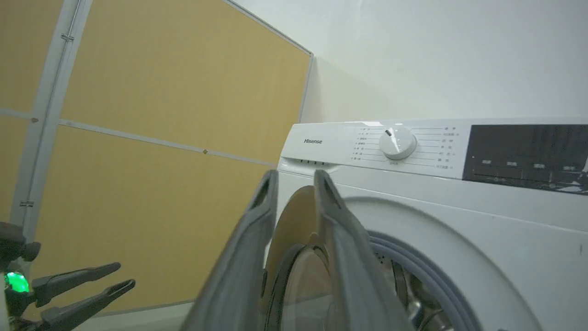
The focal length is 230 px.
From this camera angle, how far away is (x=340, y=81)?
3.879 feet

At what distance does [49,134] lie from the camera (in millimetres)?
685

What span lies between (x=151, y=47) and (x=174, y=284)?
39.18 inches

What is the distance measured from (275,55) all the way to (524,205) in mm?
1210

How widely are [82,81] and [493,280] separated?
1.16 m

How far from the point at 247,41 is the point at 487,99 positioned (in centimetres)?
103.5

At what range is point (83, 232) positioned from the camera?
76.4 centimetres

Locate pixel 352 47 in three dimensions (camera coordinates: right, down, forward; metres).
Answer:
(0.306, -0.611, 1.159)

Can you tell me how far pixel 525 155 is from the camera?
27.8 centimetres

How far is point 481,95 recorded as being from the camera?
0.75m

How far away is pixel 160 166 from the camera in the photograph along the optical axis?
90.8 cm

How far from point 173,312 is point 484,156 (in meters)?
1.25

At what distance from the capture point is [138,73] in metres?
0.83

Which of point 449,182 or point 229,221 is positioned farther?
point 229,221

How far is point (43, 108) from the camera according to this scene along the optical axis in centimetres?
66.9

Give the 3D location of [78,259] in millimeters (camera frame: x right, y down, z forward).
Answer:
(-763, 334, 760)

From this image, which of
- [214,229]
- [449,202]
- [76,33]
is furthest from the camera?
[214,229]

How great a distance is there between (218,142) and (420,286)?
0.95 meters

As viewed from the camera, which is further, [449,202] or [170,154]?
[170,154]

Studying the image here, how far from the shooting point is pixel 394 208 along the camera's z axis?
368 millimetres

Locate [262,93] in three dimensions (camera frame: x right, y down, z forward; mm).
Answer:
(-160, -377, 1185)

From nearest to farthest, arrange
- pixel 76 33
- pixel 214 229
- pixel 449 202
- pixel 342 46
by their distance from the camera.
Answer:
pixel 449 202
pixel 76 33
pixel 214 229
pixel 342 46

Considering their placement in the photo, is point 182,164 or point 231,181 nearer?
point 182,164
